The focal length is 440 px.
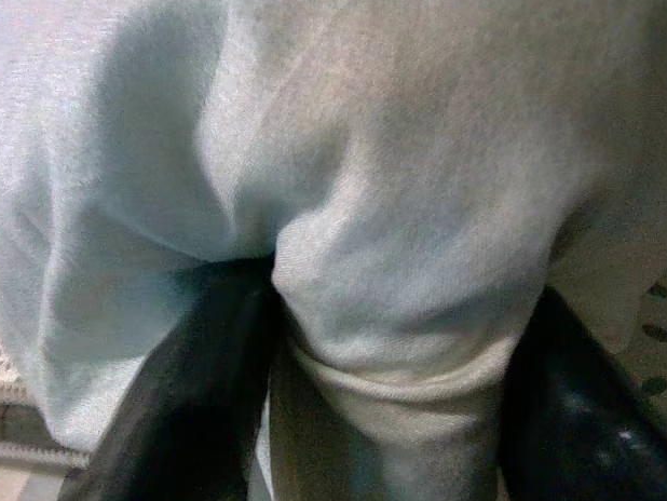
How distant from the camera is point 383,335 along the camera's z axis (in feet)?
0.207

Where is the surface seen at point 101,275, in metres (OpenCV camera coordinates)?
(-0.041, 0.004, 0.077)

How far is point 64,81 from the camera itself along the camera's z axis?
0.062 metres

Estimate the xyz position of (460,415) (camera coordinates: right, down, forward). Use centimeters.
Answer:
(1.9, 2.4, 6.5)

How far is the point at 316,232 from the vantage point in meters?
0.060

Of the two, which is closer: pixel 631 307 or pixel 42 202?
pixel 42 202

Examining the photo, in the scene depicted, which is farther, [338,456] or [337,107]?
[338,456]

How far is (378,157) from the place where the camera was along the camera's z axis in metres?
0.054

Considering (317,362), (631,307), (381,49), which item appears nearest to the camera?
(381,49)

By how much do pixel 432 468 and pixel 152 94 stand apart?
0.227ft

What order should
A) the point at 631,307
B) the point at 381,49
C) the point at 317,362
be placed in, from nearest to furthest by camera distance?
the point at 381,49, the point at 317,362, the point at 631,307

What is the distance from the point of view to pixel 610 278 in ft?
0.273

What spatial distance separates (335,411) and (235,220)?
36mm

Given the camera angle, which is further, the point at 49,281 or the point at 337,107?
the point at 49,281

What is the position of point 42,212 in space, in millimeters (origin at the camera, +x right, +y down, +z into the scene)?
(-49, -6, 74)

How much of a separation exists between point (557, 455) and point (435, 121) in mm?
49

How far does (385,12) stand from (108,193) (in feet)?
0.149

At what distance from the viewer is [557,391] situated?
6.1 cm

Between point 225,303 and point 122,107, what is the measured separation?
32 millimetres

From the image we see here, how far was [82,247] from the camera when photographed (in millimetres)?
71

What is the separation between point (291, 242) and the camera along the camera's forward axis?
0.064m

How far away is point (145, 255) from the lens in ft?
0.246
